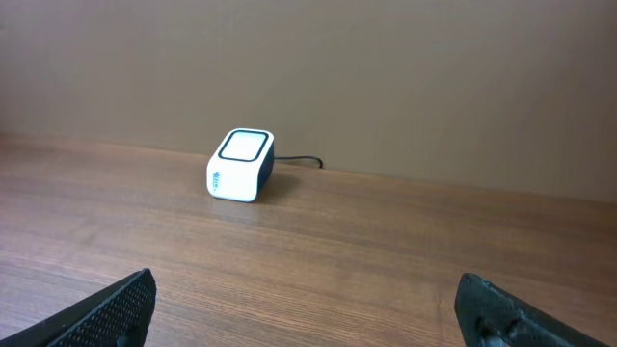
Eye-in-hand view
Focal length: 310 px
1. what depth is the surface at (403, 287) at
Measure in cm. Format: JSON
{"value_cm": 34.8}
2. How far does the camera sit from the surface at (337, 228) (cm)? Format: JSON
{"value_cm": 44.9}
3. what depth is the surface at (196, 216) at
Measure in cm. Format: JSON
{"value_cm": 46.9}
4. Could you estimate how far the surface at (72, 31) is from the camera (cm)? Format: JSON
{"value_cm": 64.9}
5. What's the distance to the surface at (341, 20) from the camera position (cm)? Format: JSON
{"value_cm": 52.6}
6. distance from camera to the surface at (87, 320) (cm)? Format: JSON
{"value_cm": 6.6}
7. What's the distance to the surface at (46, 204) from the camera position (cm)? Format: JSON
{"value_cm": 48.9}
